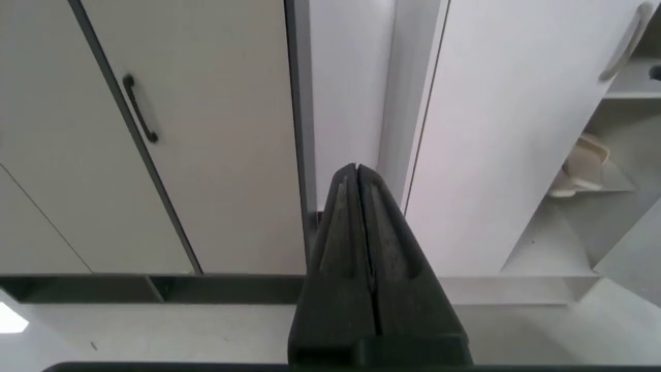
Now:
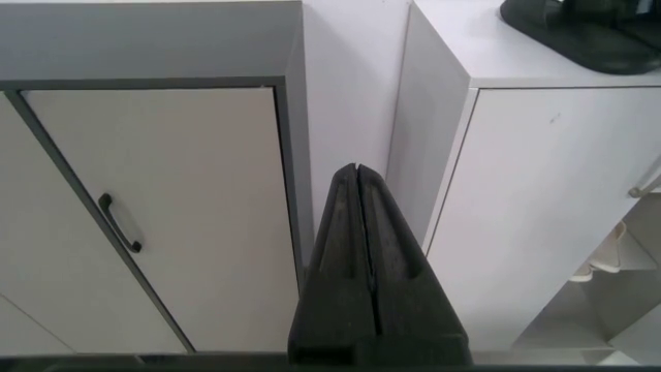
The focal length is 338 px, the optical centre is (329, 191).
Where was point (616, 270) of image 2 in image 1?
[598, 188]
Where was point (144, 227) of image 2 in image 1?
[161, 118]
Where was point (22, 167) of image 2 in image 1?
[56, 42]
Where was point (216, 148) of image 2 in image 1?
[229, 21]
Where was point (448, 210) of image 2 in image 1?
[437, 97]
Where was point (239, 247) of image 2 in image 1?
[246, 140]
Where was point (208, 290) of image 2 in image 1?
[216, 194]
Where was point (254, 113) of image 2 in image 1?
out of view
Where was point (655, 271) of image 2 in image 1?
[634, 190]
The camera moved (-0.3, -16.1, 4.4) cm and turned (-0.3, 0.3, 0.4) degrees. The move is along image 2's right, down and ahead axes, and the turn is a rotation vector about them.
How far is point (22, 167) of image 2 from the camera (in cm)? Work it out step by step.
Same point in image 1: (56, 42)
Lens distortion: small
With the camera's turn undone = (56, 42) rotated by (0.3, -0.3, -0.4) degrees = (51, 41)
Shift in y = 41 − 167 = -126 px
Pixels from centre = 41 − 191 = -150 px
Depth = (focal length × move down − pixels from centre × move ahead) / shift = (338 × (-16.1) − (-150) × 4.4) / (-126) = (-5441.8 − (-660)) / (-126) = -4781.8 / (-126) = 38.0 cm
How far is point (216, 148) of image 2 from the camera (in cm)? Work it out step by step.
Same point in image 1: (229, 21)
Lens distortion: small
With the camera's turn undone = (229, 21) rotated by (0.3, -0.3, -0.4) degrees = (226, 19)
Shift in y = 19 − 148 = -129 px
Pixels from centre = 19 − 191 = -172 px
Depth = (focal length × move down − pixels from centre × move ahead) / shift = (338 × (-16.1) − (-172) × 4.4) / (-129) = (-5441.8 − (-756.8)) / (-129) = -4685 / (-129) = 36.3 cm
